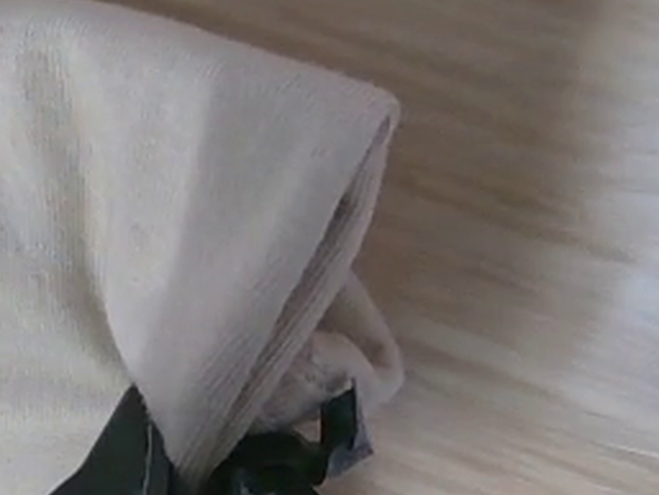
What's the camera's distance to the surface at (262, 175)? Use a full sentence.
The distance from the camera to the surface at (262, 175) is 12.2 cm.
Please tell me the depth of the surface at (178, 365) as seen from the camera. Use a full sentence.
In this image, the depth of the surface at (178, 365) is roughly 11.8 cm.
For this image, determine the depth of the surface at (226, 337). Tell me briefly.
The camera depth at the surface at (226, 337) is 11.7 cm.
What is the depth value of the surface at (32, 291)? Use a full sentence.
The range from the camera to the surface at (32, 291) is 14.0 cm.
